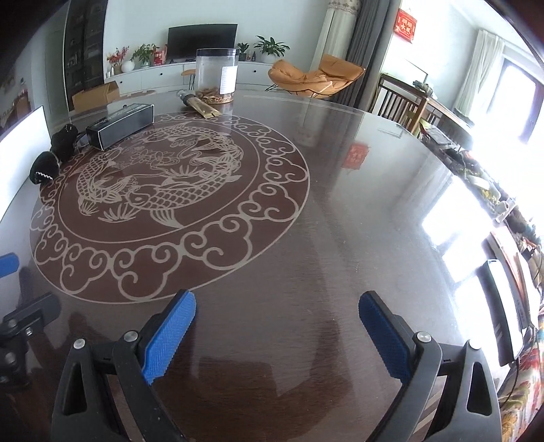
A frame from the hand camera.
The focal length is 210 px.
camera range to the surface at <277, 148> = 0.252 meters
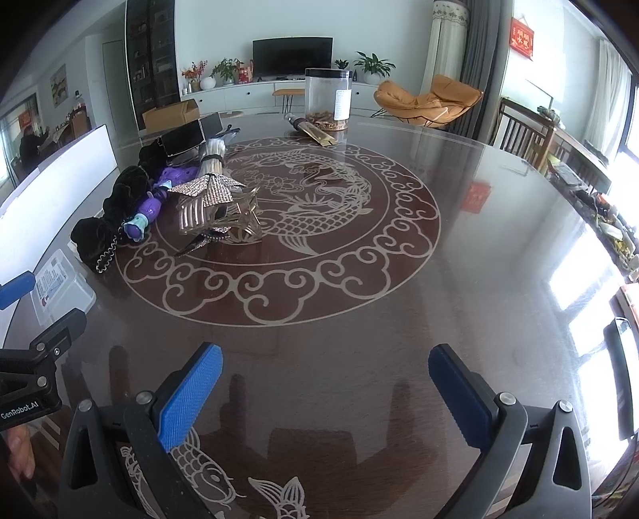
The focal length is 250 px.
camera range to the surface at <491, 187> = 0.298 meters
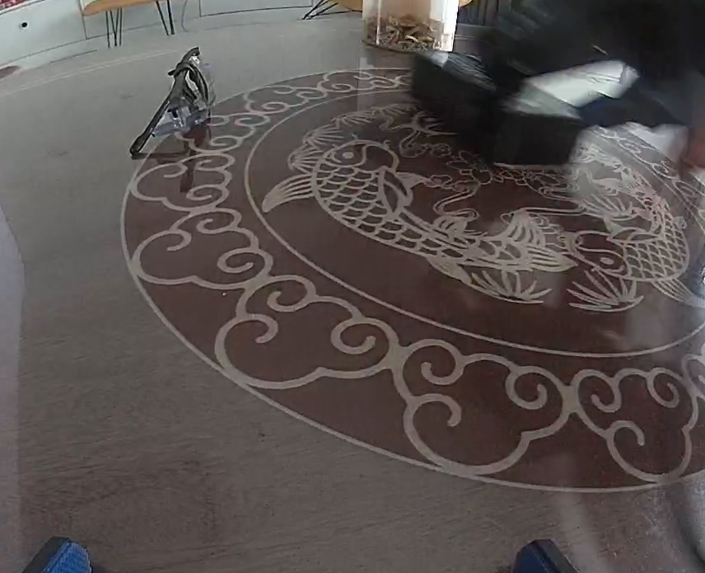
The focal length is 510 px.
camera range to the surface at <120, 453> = 0.122 meters
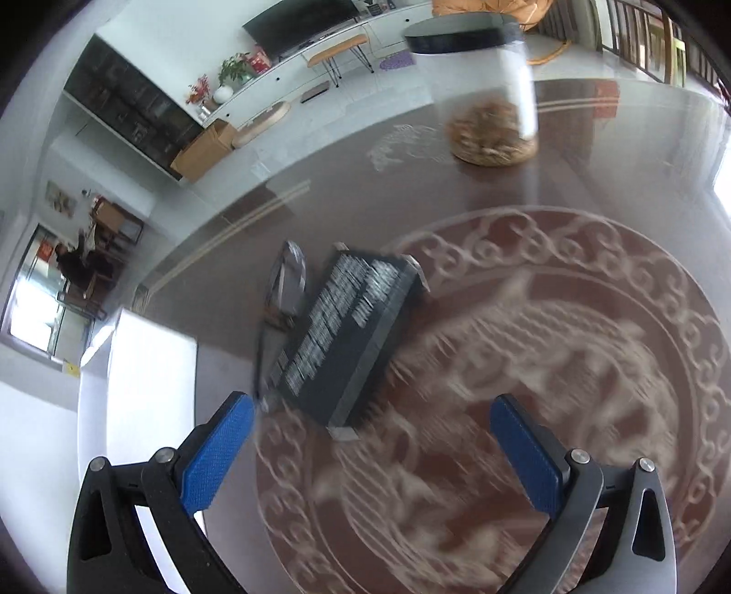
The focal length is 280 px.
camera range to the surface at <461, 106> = 0.159 meters
